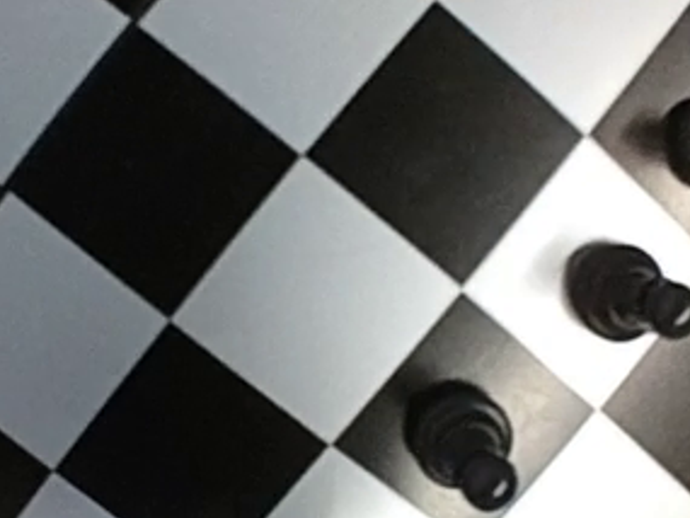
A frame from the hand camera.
[request] Is it more than 7 cm from the camera to the surface at (562, 369)?
[reply] yes
[request] Work out how far the surface at (102, 325) is from the camera's viewpoint. Tell me briefly.
[reply] 11.9 cm.
[request] If I'm looking through this camera, how far away is the surface at (545, 151)? Tell me briefly.
[reply] Close to 12.4 cm.
[request] If I'm looking through this camera, how far away is the surface at (538, 107)? Tell me briefly.
[reply] About 12.3 cm.
